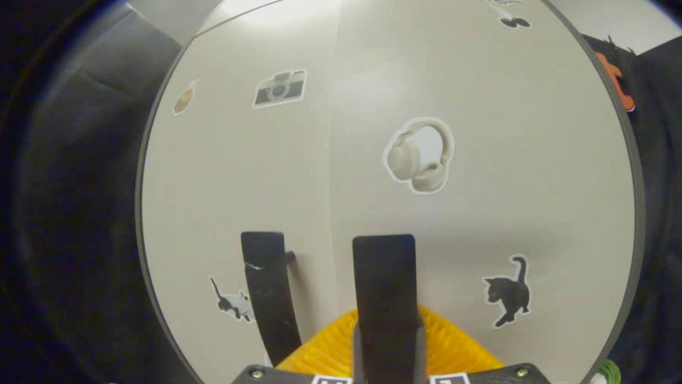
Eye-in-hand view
Q1. Judging from the image, how far is the spot at [200, 199] from the spot at [424, 140]? Use inches. Number only.
A1. 7.6

Q2. How far is the spot at [302, 141] from me, looking through this camera? Use inches. Number only.
A2. 6.9

Q3. What is the depth value of the spot at [403, 382]? Use inches. Number only.
A3. 3.8

Q4. Tell me: the spot at [200, 199] or the spot at [424, 140], which is nearer the camera?
A4. spot at [424, 140]

Q5. Where along the depth axis is the spot at [352, 188], counting from the camera? Use inches. Number only.
A5. 6.3

